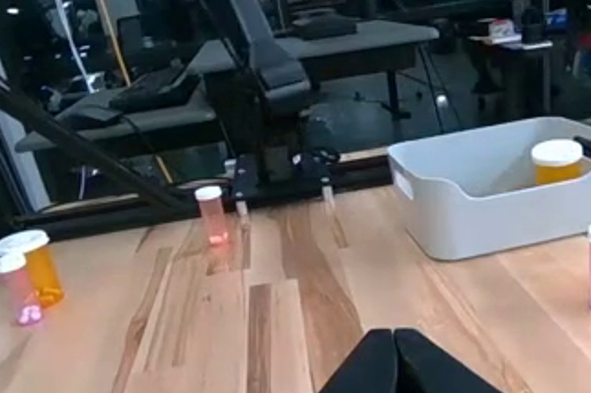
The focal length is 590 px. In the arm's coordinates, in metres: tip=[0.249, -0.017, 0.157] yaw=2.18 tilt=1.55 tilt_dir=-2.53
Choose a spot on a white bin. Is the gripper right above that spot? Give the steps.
White bin: at (474, 207)
Going straight down, the gripper lands: below the image
Gap right in the image ~ 0.089 m
Gap up in the image ~ 0.395 m
Image right, in the arm's axes = (cos(yaw), sin(yaw)) = (cos(2.18), sin(2.18)) = (-0.572, 0.820)
Image up, in the arm's axes = (-sin(yaw), cos(yaw)) = (-0.820, -0.572)
Move = gap right * image right + gap up * image up = 0.089 * (-0.572, 0.820) + 0.395 * (-0.820, -0.572) = (-0.375, -0.153) m
Target = tip + move = (0.249, -0.017) + (-0.375, -0.153) = (-0.126, -0.170) m
Distance to move = sqrt((-0.375)**2 + (-0.153)**2) = 0.405 m
Lined up (within 0.02 m)? 0.405 >= 0.02, so no
